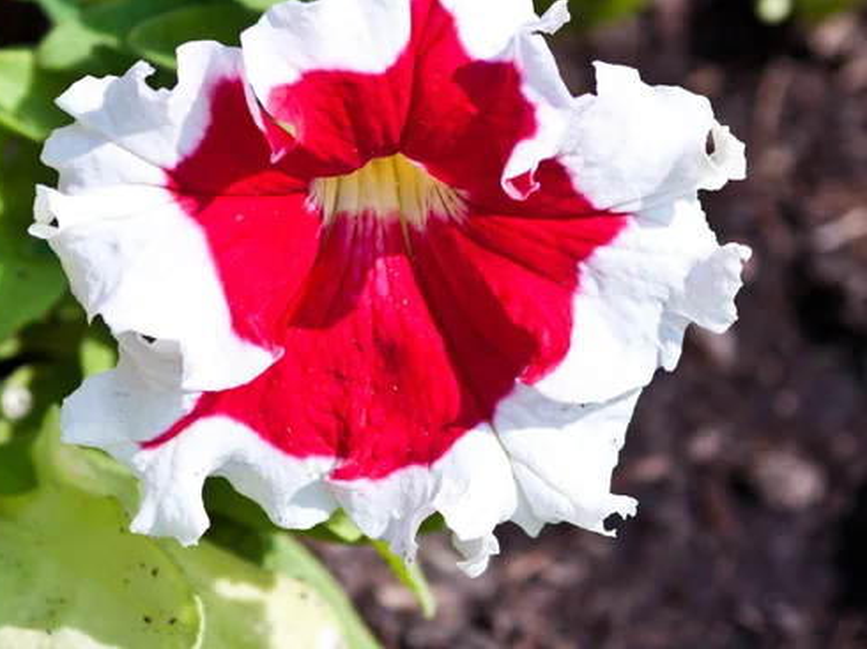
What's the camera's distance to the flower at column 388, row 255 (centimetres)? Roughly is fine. Around 24 centimetres
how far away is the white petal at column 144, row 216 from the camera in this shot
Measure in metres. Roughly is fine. Around 0.23 metres
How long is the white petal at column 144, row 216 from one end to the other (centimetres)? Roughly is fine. Around 3 centimetres
